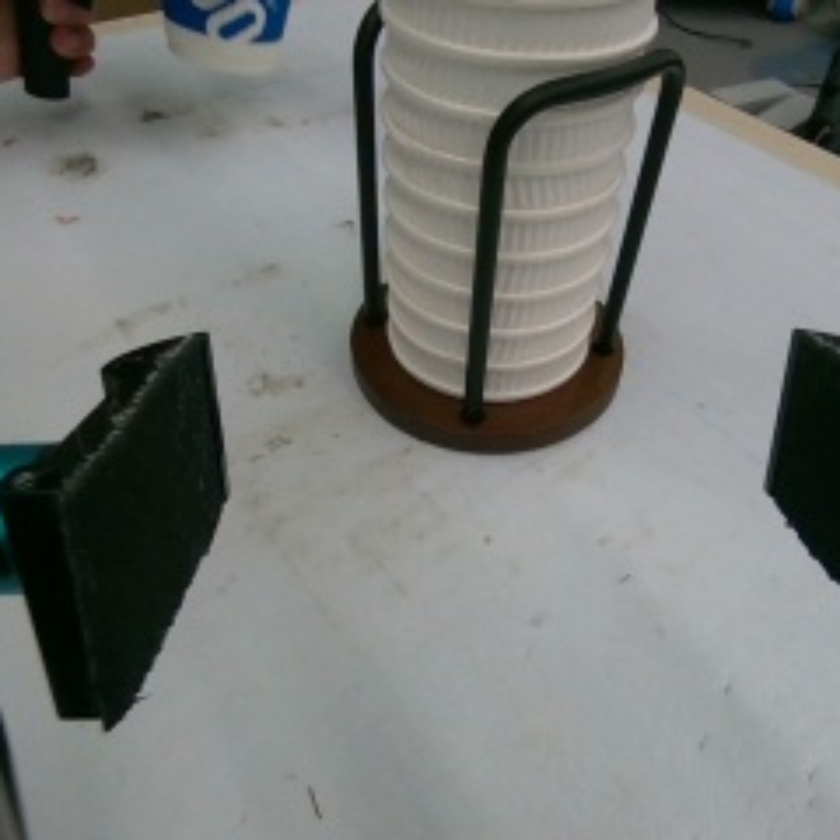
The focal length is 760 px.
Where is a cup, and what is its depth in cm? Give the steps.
Pixel: (232, 47)
Edge pixels: (169, 36), (281, 36)
Apparent span = 281 - 169 = 112 px
Actual span ≈ 5.8 cm
Depth = focal length * actual span / apparent span = 760 * 5.8 / 112 = 39.4 cm
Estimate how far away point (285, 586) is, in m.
0.23
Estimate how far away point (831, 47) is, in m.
2.35
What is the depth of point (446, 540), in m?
0.24
